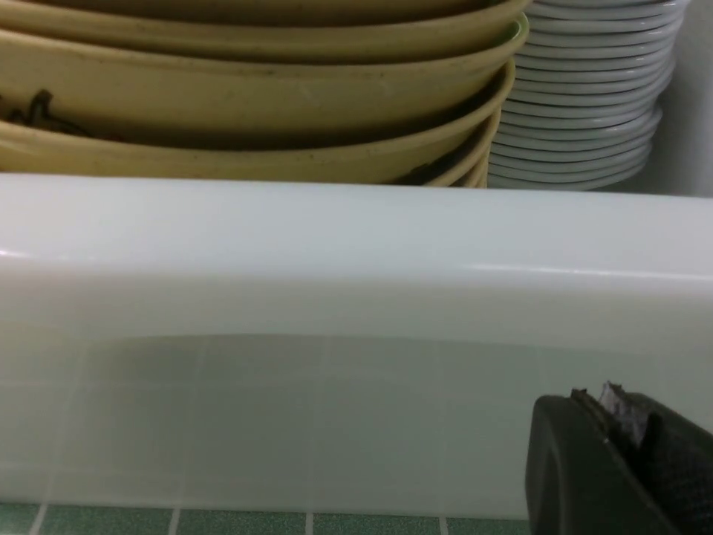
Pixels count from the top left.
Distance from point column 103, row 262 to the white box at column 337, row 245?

4.6 cm

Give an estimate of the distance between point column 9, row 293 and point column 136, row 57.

approx 5.4 cm

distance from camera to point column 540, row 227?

13.9 cm from the camera.

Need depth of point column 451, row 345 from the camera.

The depth is 15.1 cm.

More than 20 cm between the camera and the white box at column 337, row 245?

no

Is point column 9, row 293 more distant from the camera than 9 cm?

yes

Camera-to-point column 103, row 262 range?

13.0 cm or so.

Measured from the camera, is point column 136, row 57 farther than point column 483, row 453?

no

